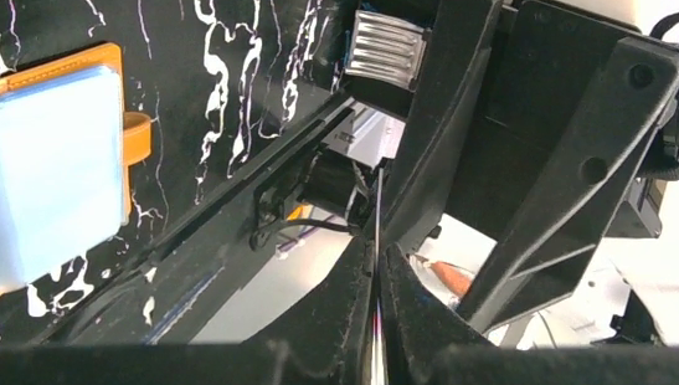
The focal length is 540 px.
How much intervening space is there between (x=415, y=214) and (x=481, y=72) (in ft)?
0.19

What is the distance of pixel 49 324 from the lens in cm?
30.9

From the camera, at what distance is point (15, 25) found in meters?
0.22

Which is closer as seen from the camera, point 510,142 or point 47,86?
point 510,142

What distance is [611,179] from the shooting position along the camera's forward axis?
0.19 metres

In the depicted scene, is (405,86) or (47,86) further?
(405,86)

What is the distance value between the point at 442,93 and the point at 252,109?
24.7 cm

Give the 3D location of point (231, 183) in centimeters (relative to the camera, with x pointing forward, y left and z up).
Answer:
(43.8, 8.5, 0.8)

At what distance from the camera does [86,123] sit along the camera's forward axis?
0.25 metres

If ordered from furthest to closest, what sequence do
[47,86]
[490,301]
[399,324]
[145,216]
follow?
[145,216] → [47,86] → [490,301] → [399,324]

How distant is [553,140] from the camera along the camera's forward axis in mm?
181

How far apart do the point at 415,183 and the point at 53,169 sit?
16.1 centimetres

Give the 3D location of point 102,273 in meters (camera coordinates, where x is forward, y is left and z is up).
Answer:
(0.333, 0.141, -0.048)

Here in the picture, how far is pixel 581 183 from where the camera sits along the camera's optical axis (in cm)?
16.9

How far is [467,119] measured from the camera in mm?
195

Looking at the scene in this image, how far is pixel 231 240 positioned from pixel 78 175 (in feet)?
0.75

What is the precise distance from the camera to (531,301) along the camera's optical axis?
0.20 meters

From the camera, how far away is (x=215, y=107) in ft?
1.21

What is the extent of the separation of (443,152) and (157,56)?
0.593ft

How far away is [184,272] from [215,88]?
152mm

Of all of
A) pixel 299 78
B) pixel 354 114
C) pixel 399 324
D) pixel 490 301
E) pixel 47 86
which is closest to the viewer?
pixel 399 324

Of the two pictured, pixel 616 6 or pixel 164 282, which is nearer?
pixel 616 6

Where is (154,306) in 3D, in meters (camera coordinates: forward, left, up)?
(0.408, 0.135, -0.083)
